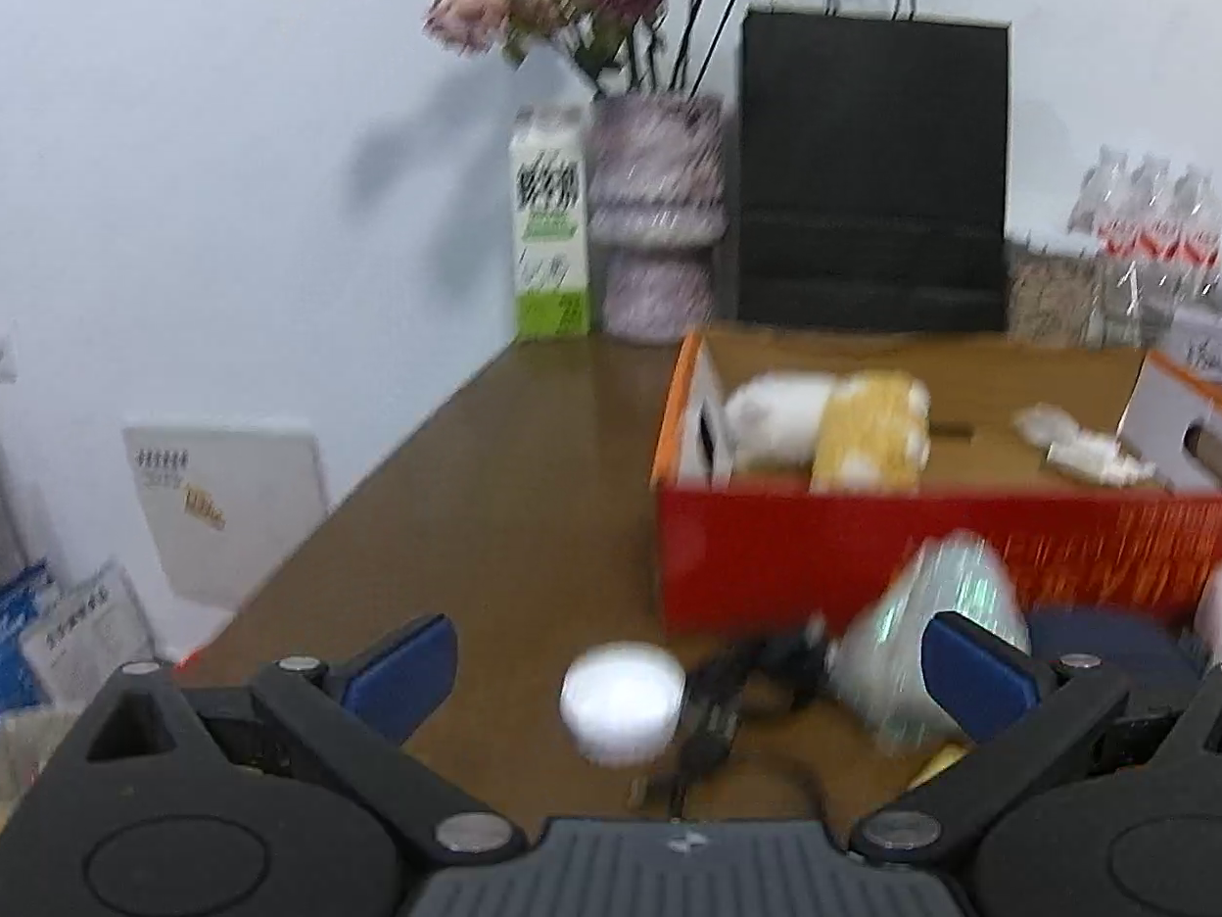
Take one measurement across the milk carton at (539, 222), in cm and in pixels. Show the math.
Actual span ≈ 7.2 cm
Endpoints: (513, 224), (586, 221)
Apparent span = √((586 − 513)² + (224 − 221)²) = 73 px
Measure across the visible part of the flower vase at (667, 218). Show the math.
Actual span ≈ 13.0 cm
Endpoints: (589, 218), (726, 218)
Apparent span = 726 − 589 = 137 px
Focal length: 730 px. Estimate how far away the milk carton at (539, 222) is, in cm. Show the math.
Depth = focal length × actual span ÷ apparent span = 730 × 7.2 ÷ 73 = 72.0 cm
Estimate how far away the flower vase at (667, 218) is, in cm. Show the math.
Depth = focal length × actual span ÷ apparent span = 730 × 13.0 ÷ 137 = 69.3 cm
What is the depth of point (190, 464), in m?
0.958
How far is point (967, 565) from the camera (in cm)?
22.4
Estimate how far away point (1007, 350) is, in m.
0.458
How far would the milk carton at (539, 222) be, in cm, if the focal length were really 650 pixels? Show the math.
Depth = focal length × actual span ÷ apparent span = 650 × 7.2 ÷ 73 = 64.1 cm
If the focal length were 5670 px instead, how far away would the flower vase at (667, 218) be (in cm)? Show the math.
Depth = focal length × actual span ÷ apparent span = 5670 × 13.0 ÷ 137 = 538.0 cm
